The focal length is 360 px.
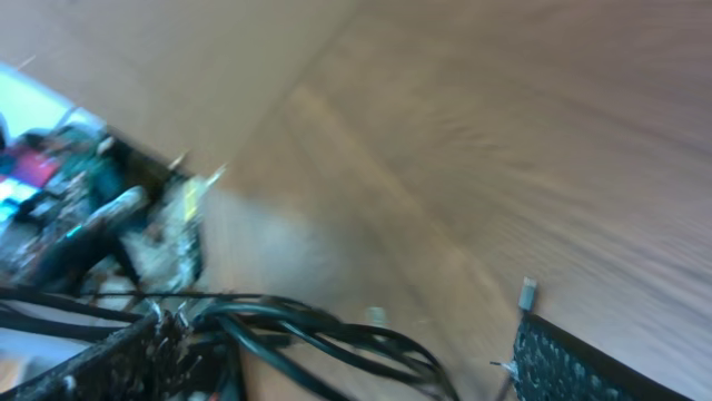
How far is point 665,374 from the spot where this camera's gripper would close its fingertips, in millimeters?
298

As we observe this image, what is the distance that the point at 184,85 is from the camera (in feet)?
2.72

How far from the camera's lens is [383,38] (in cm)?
75.7

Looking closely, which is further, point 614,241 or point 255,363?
point 255,363

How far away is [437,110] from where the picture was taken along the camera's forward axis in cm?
54.6

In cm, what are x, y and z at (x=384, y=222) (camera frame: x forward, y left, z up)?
(50.8, -4.4, -3.3)

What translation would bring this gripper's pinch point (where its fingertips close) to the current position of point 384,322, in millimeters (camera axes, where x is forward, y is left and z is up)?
(337, -38, -113)

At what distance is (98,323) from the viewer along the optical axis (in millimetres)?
391

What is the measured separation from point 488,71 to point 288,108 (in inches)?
20.14

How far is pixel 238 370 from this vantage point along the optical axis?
1.754 ft

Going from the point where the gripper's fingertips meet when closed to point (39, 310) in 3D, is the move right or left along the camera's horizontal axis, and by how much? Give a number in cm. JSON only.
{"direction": "left", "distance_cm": 31.2}

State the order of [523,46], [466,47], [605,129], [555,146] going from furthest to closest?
[466,47] → [523,46] → [555,146] → [605,129]

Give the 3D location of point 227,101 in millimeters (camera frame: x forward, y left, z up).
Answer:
(888, 309, 238)

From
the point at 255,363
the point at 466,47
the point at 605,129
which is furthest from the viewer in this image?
the point at 466,47

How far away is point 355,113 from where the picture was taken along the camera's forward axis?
2.263 feet

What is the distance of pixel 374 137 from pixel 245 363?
1.359 feet

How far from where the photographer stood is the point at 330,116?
0.74 meters

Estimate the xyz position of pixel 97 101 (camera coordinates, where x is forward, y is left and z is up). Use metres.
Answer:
(0.780, 0.557, 0.211)

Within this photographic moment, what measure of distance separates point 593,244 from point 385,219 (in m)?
0.25

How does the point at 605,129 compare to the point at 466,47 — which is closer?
the point at 605,129

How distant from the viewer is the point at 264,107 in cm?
93.4

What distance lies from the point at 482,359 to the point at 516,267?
9.6cm

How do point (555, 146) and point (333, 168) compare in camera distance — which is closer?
point (555, 146)

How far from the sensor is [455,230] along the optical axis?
43.0cm

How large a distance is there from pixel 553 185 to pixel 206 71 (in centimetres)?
76.7

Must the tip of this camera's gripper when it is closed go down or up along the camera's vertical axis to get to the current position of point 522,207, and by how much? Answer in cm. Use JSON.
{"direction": "up", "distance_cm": 2.5}

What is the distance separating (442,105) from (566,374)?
0.51 metres
